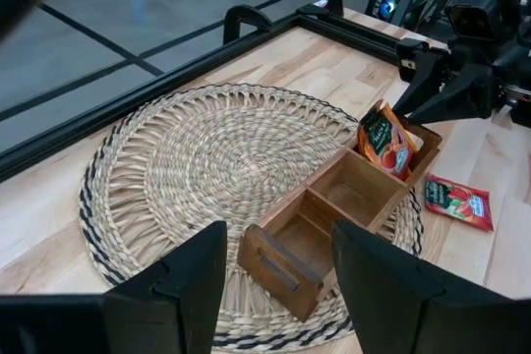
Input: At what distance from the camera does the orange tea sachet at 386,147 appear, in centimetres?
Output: Roughly 33.9 centimetres.
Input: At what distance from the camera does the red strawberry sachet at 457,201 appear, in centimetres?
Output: Roughly 37.5 centimetres.
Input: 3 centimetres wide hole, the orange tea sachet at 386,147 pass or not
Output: No.
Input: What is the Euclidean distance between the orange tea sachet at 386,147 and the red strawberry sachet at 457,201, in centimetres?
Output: Roughly 12.2 centimetres.
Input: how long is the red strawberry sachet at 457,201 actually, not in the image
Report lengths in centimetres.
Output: Roughly 7.5 centimetres.
